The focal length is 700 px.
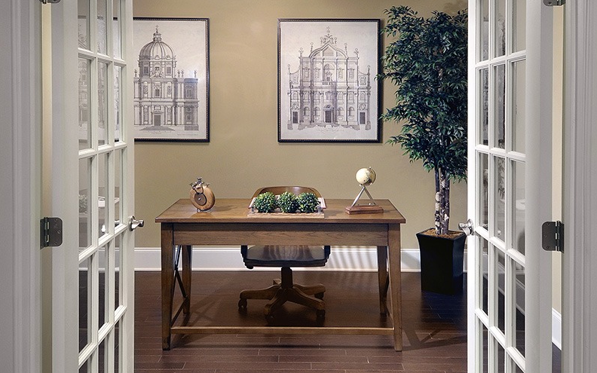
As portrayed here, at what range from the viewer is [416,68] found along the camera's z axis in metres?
5.34

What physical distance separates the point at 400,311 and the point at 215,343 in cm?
113

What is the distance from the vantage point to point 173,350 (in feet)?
13.6

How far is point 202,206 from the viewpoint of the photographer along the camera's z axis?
14.2 ft

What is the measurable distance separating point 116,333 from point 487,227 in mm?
1536

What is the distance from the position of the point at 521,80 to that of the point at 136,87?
14.2ft

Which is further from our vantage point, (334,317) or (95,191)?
(334,317)

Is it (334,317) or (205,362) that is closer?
(205,362)

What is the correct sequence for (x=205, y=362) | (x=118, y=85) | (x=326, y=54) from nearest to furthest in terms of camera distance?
(x=118, y=85) < (x=205, y=362) < (x=326, y=54)

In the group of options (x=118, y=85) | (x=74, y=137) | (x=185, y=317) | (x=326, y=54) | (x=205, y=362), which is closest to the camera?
(x=74, y=137)

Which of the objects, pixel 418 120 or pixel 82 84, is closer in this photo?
pixel 82 84

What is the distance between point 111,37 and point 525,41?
1.50 m

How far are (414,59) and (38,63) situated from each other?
380 centimetres

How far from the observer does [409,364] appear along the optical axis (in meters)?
3.89

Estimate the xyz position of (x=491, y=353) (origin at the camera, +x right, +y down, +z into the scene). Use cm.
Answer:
(74, 64, 271)

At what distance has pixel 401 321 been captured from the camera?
411 centimetres

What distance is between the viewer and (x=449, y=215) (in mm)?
6067

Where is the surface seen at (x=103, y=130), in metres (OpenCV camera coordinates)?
(-0.72, -0.21, 2.61)

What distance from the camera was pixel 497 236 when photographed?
8.52 feet

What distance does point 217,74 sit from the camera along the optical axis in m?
6.09

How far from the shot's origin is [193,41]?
19.8ft

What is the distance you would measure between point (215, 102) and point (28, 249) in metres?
4.23

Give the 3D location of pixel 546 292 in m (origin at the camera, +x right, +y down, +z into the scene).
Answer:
(0.75, 0.32, 2.13)
